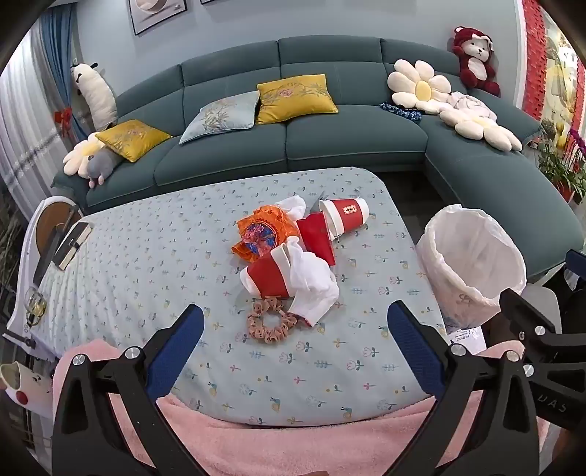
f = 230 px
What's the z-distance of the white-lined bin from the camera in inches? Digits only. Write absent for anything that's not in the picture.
17.5
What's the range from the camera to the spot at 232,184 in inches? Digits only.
24.8
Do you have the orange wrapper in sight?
Yes
